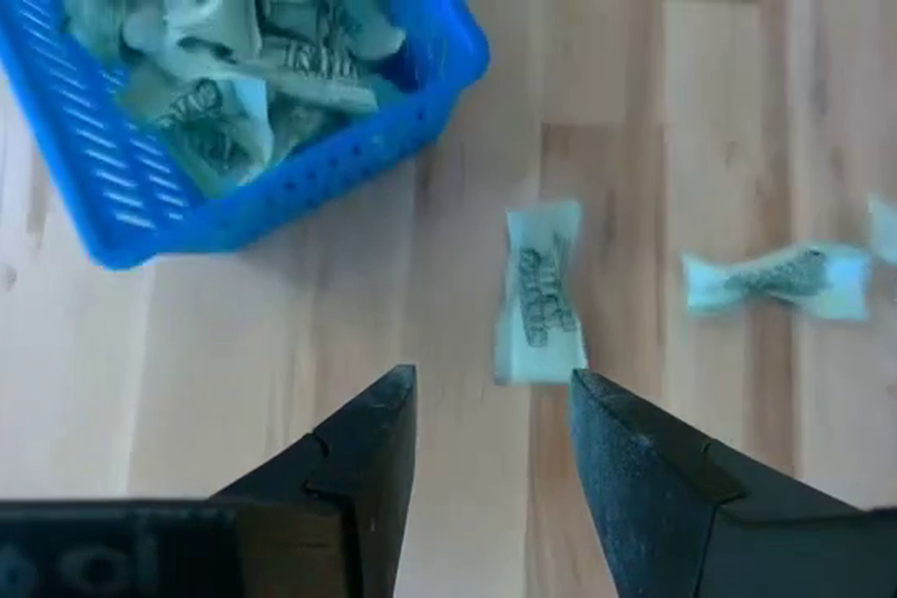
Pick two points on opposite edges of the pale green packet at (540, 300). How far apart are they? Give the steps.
Physical size ≈ 5.9 cm
Opposite edges: (540, 206), (540, 382)
Apparent size = 382 - 206 = 176 px
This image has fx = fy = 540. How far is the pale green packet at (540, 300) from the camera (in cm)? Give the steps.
Depth = focal length * physical size / apparent size = 540 * 5.9 / 176 = 18.1 cm
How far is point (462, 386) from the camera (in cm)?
18.1
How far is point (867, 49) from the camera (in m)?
0.192
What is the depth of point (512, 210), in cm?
18.9
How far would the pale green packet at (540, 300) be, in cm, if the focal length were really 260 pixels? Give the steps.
Depth = focal length * physical size / apparent size = 260 * 5.9 / 176 = 8.7 cm
